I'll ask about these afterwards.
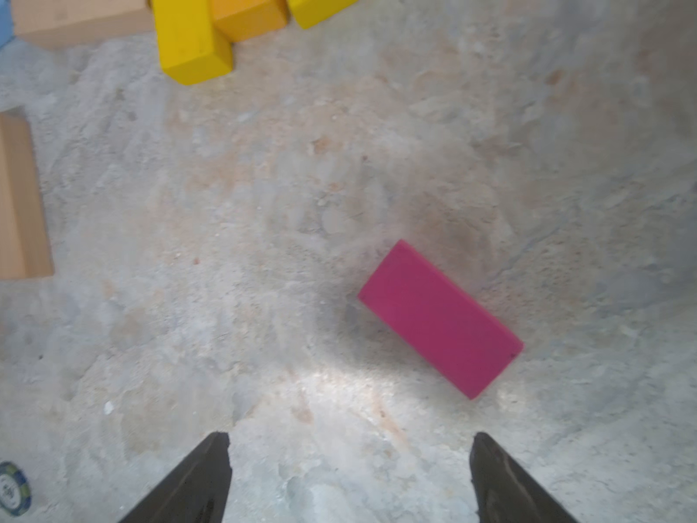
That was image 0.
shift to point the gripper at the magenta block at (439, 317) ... right by 4 cm / up by 2 cm
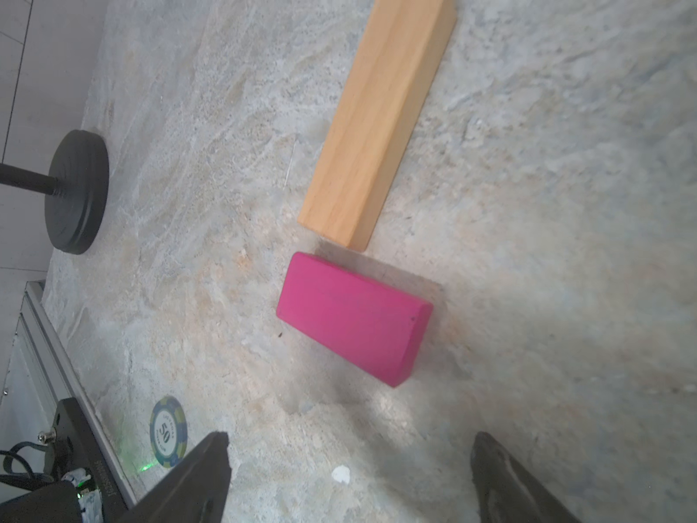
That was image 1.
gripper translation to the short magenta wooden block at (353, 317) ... right by 0 cm / up by 3 cm / forward by 3 cm
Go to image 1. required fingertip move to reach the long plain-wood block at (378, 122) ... right by 1 cm / up by 9 cm / forward by 6 cm
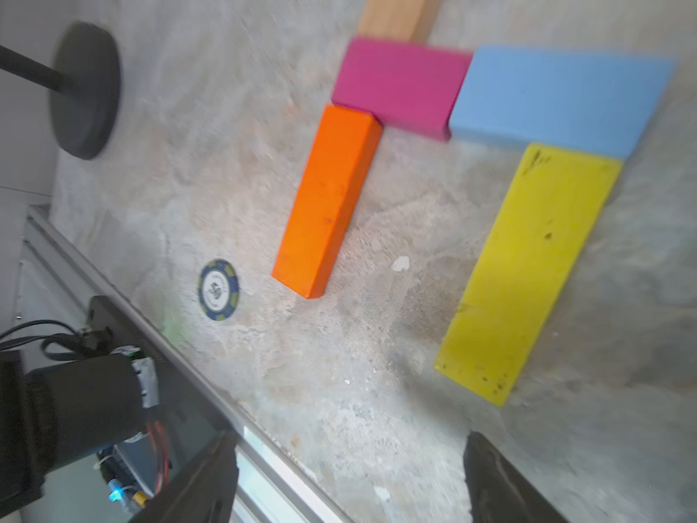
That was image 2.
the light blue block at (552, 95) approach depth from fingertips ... 6 cm
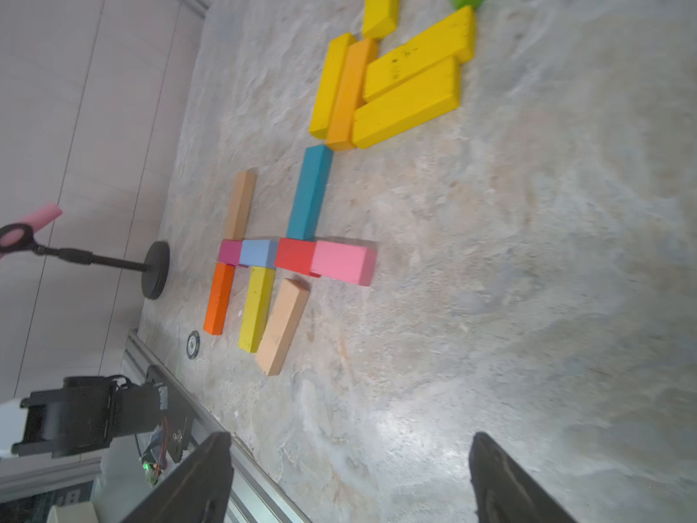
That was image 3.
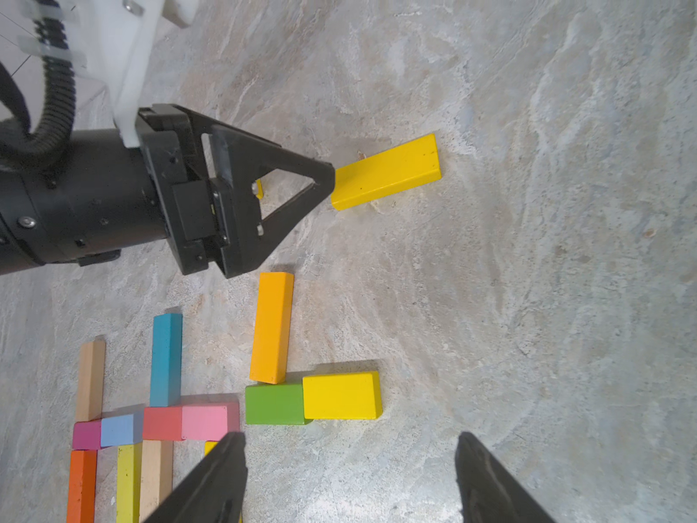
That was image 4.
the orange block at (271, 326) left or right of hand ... left
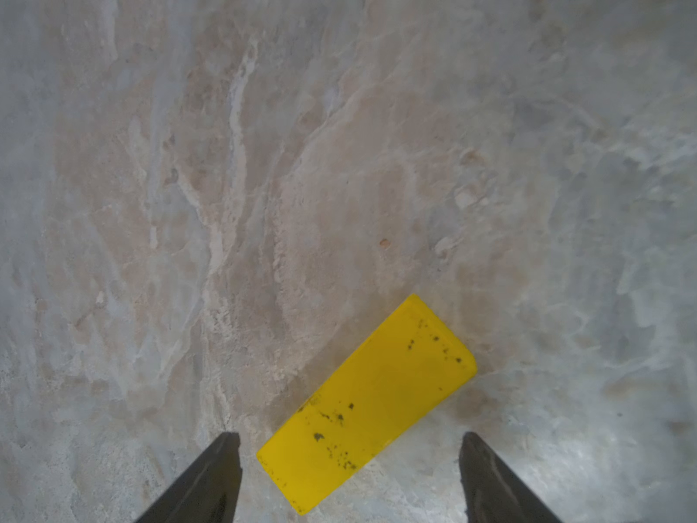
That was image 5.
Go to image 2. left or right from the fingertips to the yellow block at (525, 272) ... right
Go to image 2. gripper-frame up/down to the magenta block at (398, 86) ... up by 10 cm
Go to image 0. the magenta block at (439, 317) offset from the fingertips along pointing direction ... 4 cm
